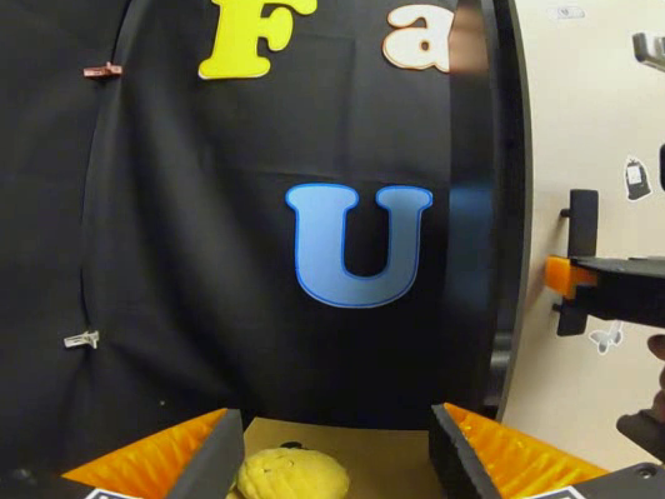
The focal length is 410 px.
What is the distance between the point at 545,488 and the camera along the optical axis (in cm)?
7.9

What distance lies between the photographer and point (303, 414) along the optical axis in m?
0.913

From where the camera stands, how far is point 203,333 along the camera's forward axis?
89.6 centimetres

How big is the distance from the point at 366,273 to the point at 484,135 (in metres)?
0.495

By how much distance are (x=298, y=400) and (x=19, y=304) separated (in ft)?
2.218

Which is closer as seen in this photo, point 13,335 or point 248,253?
point 13,335

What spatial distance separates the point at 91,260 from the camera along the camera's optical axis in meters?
0.828

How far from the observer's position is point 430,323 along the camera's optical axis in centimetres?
85.8

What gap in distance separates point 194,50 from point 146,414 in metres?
1.085

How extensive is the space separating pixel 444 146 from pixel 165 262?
707 mm

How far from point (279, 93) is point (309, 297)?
53.1 cm

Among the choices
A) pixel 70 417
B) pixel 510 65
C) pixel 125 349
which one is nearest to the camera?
pixel 510 65

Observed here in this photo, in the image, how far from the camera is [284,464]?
56.5 centimetres

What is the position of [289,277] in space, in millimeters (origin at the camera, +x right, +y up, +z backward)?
(-95, -70, -875)

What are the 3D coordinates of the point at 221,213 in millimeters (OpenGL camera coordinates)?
(-249, 91, -871)

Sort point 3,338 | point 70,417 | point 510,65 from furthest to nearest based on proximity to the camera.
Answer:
point 70,417
point 3,338
point 510,65

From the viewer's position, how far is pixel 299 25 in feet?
2.748

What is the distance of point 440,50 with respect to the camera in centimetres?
85.0

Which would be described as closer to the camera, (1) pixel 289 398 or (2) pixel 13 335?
(2) pixel 13 335

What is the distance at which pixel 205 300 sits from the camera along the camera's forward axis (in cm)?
88.3

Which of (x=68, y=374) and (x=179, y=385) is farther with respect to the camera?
(x=179, y=385)

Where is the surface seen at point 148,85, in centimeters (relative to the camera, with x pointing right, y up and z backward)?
(-45.8, 45.1, -83.3)

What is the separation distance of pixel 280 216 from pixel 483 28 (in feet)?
1.989
